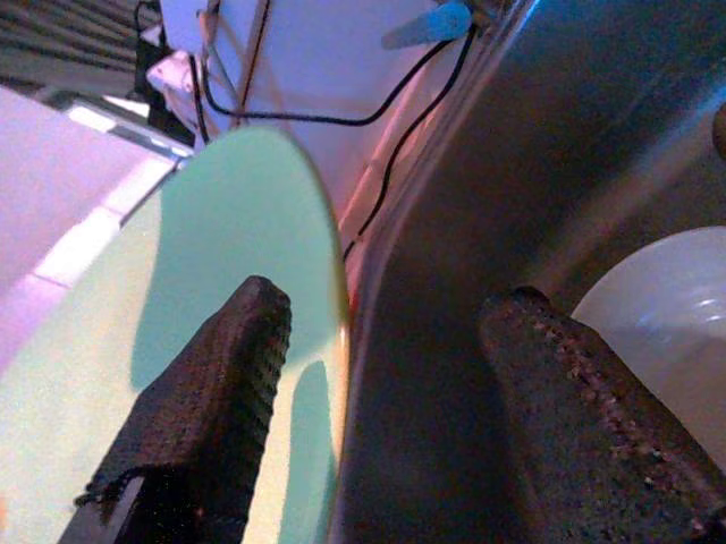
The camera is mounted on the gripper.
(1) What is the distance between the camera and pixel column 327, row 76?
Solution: 433 mm
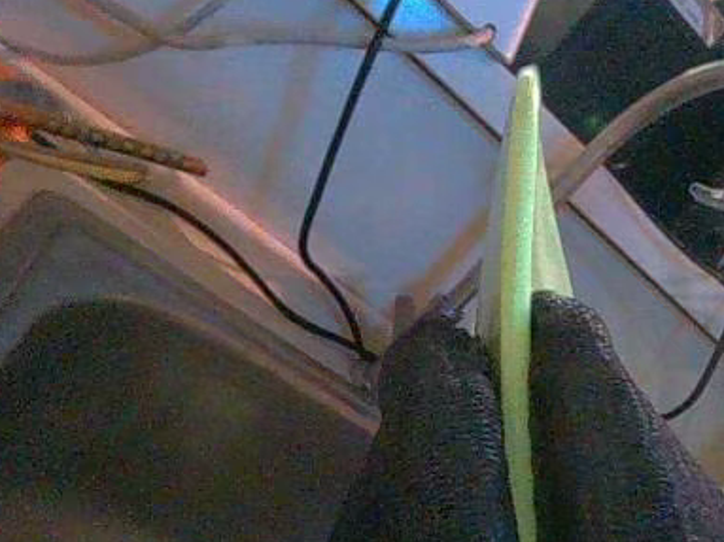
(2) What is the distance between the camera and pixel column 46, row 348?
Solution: 366 mm
